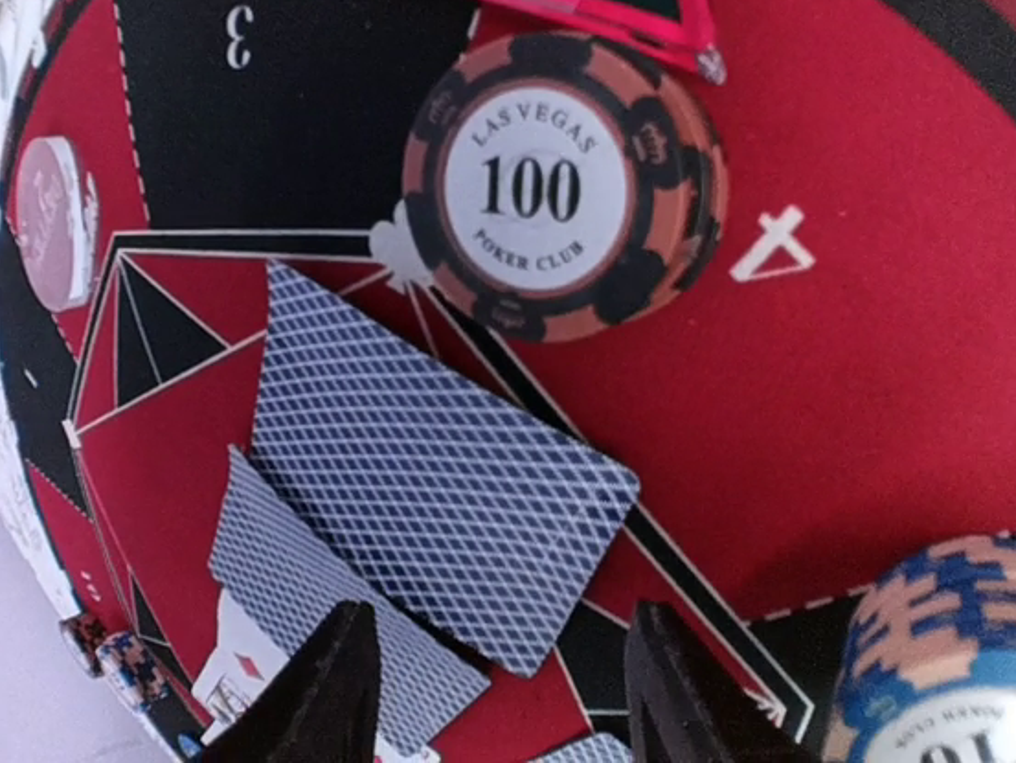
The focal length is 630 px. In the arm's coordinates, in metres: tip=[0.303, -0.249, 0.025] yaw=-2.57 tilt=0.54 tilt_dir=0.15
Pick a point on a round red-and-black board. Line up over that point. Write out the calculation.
Round red-and-black board: pixel (864, 390)
Spot straight below the gripper: (548, 577)
Offset right in the picture ≈ 0.048 m
Offset up in the picture ≈ 0.043 m
Picture right, in the arm's axes = (cos(yaw), sin(yaw)) = (cos(-2.57), sin(-2.57)) = (-0.841, -0.541)
Picture up, in the arm's axes = (-sin(yaw), cos(yaw)) = (0.541, -0.841)
Move = offset right * picture right + offset up * picture up = 0.048 * (-0.841, -0.541) + 0.043 * (0.541, -0.841) = (-0.017, -0.062) m
New position = tip + move = (0.303, -0.249) + (-0.017, -0.062) = (0.286, -0.311) m
Distance to move = sqrt((-0.017)^2 + (-0.062)^2) = 0.064 m
Already lined up (within 0.02 m)? 0.064 >= 0.02, so no
